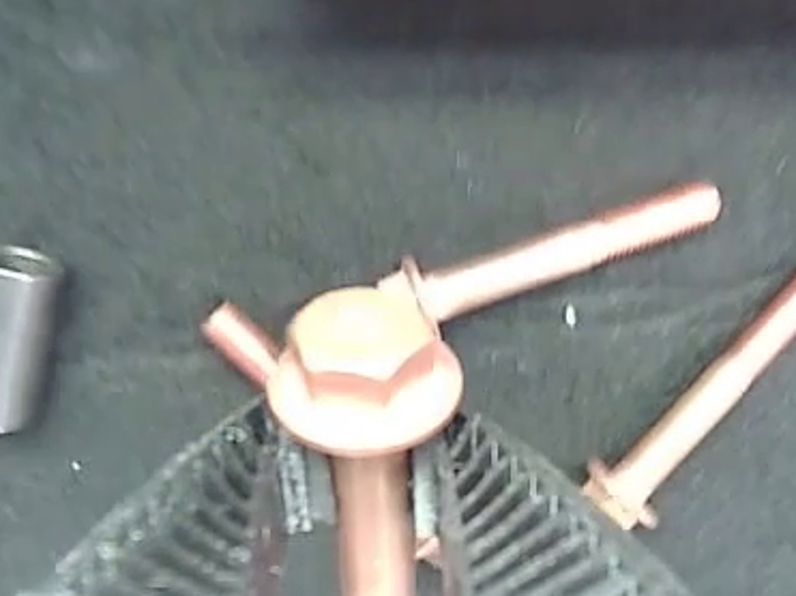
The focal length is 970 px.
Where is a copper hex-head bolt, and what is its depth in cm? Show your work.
Position in the image: (451, 290)
Endpoints: (413, 293), (720, 211)
Span in pixels = sqrt((720 - 413)**2 + (293 - 211)**2) = 318 px
True span ~ 6.4 cm
Distance from the camera = focal length * true span / span in pixels = 970 * 6.4 / 318 = 19.5 cm
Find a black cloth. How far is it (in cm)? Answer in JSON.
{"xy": [54, 48], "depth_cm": 17.8}
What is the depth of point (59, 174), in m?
0.185
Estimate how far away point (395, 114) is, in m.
0.187
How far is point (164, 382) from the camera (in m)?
0.198
